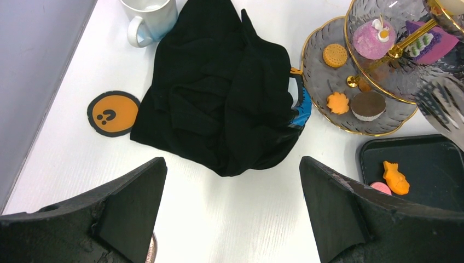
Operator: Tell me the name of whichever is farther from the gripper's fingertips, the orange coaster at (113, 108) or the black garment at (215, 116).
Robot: orange coaster
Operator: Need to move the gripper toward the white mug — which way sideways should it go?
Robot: left
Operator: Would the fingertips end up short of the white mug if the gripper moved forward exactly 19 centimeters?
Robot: Yes
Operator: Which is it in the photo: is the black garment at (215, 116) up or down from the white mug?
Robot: down
